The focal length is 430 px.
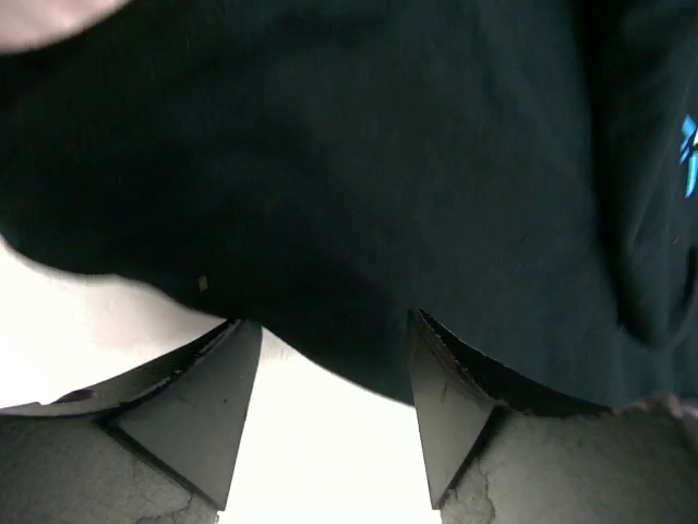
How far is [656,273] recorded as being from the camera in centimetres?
20.9

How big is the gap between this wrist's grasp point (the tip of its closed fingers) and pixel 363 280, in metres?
0.017

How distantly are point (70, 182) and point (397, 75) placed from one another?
102 millimetres

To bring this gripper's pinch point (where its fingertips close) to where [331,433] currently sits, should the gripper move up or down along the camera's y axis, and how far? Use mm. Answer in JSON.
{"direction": "down", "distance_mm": 54}

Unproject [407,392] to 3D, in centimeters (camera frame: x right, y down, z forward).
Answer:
(2.5, 5.3, 18.0)

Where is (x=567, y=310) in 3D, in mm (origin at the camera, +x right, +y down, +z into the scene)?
(109, 22, 211)

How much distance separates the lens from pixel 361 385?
6.71 inches

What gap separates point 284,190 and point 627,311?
0.196m

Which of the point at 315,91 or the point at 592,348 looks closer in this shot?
the point at 315,91

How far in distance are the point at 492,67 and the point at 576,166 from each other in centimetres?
6.1

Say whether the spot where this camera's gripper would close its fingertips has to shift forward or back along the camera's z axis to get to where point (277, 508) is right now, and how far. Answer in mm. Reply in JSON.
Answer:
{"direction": "forward", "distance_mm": 36}

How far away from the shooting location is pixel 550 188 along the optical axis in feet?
0.590

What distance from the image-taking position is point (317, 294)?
14.7cm

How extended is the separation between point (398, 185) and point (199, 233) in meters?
0.067

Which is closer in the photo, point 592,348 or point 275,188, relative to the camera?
point 275,188

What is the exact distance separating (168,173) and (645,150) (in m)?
0.181

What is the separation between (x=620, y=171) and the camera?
18.2cm

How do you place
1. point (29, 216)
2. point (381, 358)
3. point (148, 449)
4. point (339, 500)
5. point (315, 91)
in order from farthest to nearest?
point (339, 500), point (381, 358), point (315, 91), point (29, 216), point (148, 449)

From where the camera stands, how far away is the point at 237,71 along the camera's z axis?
0.380 ft

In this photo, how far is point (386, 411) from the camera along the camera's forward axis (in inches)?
7.52

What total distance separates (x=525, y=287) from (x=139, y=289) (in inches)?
6.14

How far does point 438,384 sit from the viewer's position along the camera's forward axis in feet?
0.318

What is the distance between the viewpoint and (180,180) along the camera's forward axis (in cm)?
12.0

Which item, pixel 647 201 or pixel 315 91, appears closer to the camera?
pixel 315 91

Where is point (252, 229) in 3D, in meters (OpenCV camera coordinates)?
(-0.030, -0.012, 0.134)

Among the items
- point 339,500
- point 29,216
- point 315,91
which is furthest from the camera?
point 339,500

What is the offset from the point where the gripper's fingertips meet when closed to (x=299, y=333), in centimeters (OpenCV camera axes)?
(-1.2, 0.6, 0.1)
